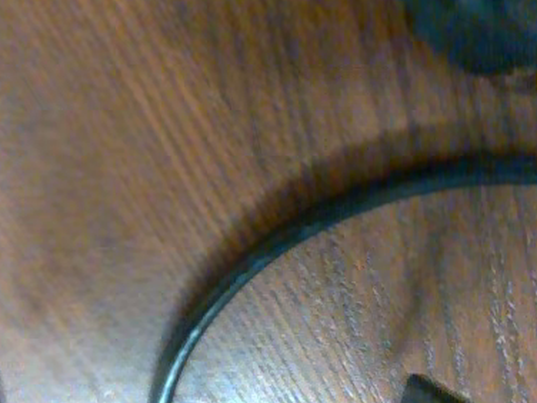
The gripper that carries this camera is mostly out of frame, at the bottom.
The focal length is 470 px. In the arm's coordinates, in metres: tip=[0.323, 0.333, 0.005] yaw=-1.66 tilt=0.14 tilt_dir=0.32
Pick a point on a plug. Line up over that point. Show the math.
Plug: at (490, 17)
Going straight down, the gripper lands at: (207, 358)
Error right in the picture ≈ 0.046 m
Error up in the picture ≈ 0.071 m
Picture right, in the arm's axes = (cos(yaw), sin(yaw)) = (cos(-1.66), sin(-1.66)) = (-0.089, -0.996)
Picture up, in the arm's axes = (-sin(yaw), cos(yaw)) = (0.996, -0.089)
Move = error right * picture right + error up * picture up = 0.046 * (-0.089, -0.996) + 0.071 * (0.996, -0.089) = (0.067, -0.052) m
New position = tip + move = (0.323, 0.333) + (0.067, -0.052) = (0.390, 0.281) m
Distance to move = sqrt(0.067^2 + (-0.052)^2) = 0.085 m
Lined up before the move (within 0.02 m)? 0.085 >= 0.02, so no
